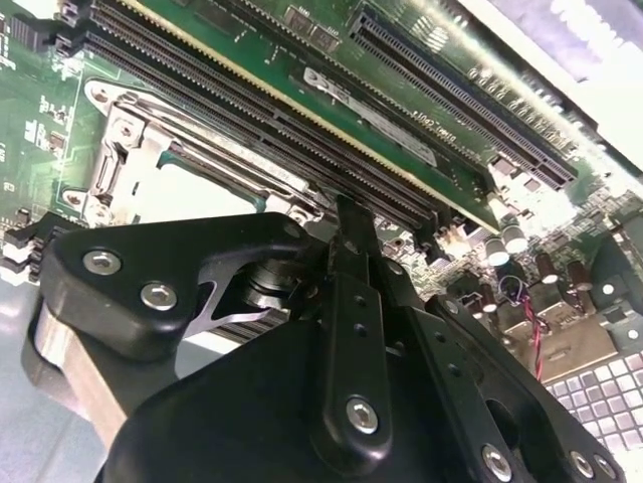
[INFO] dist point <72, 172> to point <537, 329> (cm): 20.1
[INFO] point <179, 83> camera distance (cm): 12.8
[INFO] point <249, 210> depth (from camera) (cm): 15.9
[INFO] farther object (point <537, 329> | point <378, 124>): point <537, 329>
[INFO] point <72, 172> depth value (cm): 16.1
